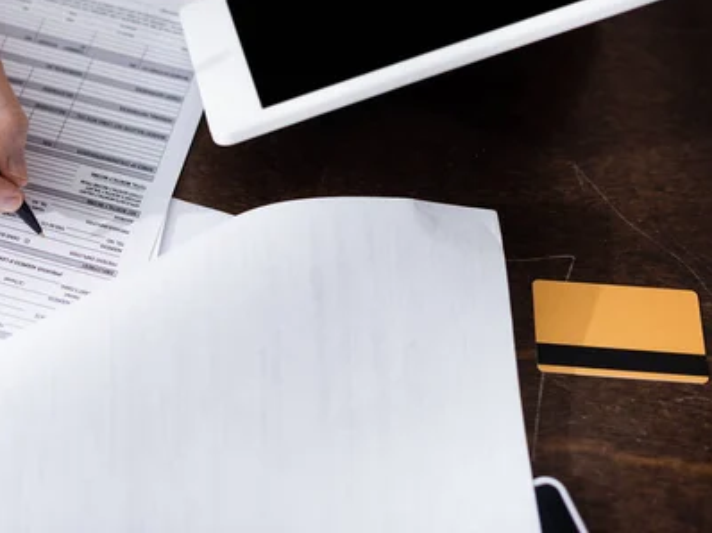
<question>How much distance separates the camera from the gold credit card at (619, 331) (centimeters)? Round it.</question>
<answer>Around 73 centimeters</answer>
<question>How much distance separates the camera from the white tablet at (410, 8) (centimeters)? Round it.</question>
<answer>Around 76 centimeters</answer>
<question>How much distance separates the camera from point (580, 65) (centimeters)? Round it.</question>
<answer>Around 81 centimeters</answer>
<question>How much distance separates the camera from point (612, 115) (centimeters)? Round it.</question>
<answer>Around 79 centimeters</answer>
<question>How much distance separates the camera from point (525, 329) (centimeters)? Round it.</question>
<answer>Around 73 centimeters</answer>
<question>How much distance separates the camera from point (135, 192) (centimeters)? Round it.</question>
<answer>Around 77 centimeters</answer>
